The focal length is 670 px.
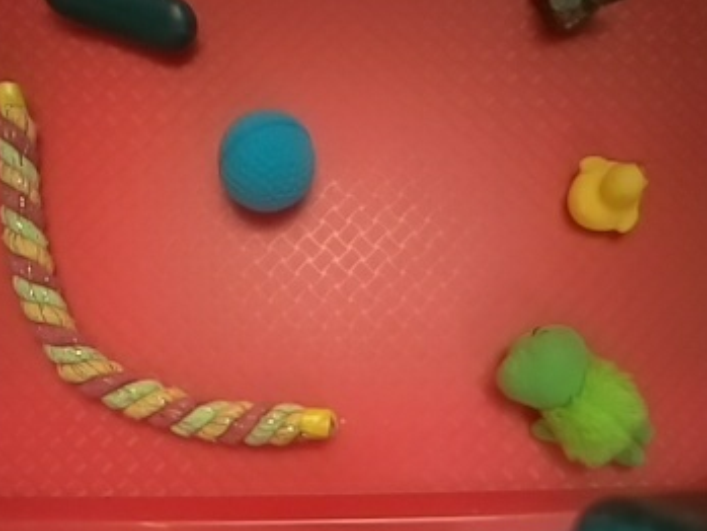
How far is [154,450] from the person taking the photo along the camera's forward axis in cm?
25.6

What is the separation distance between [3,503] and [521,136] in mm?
260

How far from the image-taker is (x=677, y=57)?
0.309m

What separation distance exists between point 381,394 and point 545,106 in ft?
0.468

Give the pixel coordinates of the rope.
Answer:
(63,331)

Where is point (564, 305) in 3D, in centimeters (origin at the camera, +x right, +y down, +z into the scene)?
(8.8, 1.6, 28.1)

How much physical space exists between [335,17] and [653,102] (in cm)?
14.3

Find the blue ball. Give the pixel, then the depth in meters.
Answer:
(268, 161), 0.262 meters

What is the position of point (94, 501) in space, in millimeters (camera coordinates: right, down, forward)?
(-102, 92, 248)

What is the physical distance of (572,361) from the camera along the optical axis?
257mm

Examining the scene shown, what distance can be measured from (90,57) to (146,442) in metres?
0.165

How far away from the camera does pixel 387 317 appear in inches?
10.81

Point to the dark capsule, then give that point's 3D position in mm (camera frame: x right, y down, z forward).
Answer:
(120,11), at (-95, -104, 280)

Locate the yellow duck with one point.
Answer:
(606, 195)

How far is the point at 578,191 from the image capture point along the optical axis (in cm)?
28.4

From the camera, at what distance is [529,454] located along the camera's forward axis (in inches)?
10.49

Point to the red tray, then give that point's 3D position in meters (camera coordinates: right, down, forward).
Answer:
[319,497], at (-0.013, 0.091, 0.256)

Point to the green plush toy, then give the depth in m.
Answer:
[576,392], 0.256 m

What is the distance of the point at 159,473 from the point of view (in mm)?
255

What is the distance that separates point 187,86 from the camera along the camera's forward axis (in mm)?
290
